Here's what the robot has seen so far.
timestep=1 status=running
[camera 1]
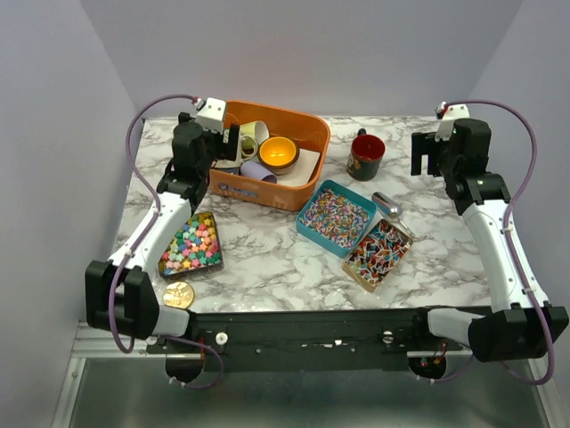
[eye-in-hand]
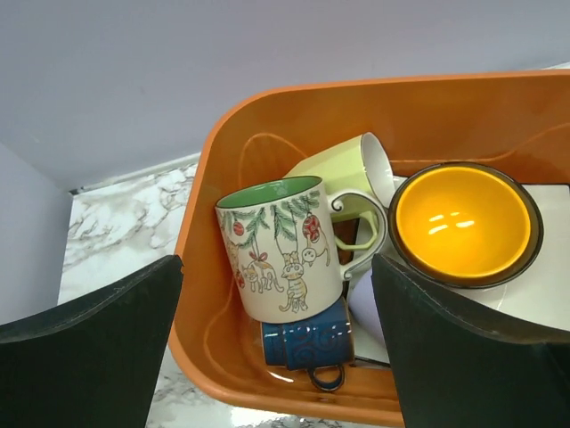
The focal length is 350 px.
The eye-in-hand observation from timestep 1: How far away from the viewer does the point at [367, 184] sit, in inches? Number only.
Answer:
12.9
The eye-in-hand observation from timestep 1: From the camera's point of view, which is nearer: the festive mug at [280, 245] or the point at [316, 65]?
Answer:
festive mug at [280, 245]
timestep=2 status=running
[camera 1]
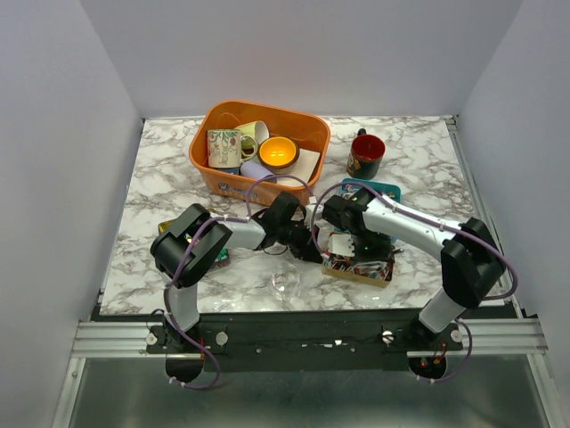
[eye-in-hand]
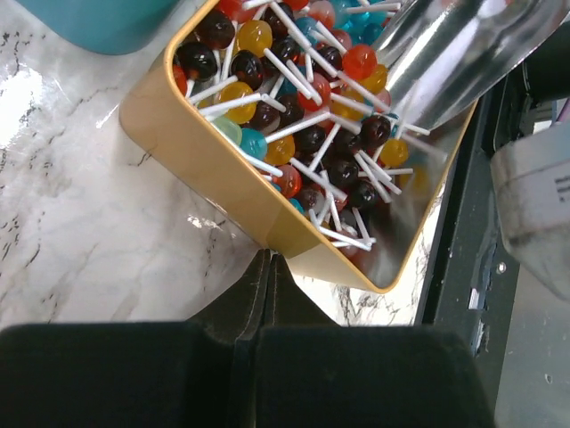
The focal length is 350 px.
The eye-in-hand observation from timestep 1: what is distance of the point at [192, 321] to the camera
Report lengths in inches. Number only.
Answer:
10.3
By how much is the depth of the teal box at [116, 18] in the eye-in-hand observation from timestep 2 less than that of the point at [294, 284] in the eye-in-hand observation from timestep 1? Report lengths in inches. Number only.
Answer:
7.6
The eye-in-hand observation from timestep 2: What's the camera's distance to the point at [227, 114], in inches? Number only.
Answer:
5.1
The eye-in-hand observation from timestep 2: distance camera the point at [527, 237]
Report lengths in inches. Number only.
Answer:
2.6
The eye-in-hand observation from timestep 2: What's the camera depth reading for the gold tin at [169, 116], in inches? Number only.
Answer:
3.9
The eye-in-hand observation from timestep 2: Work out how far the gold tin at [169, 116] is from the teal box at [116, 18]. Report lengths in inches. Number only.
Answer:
1.4
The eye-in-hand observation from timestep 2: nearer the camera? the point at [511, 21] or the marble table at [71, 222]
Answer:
marble table at [71, 222]
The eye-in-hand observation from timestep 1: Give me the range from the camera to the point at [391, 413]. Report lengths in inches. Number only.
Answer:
7.8
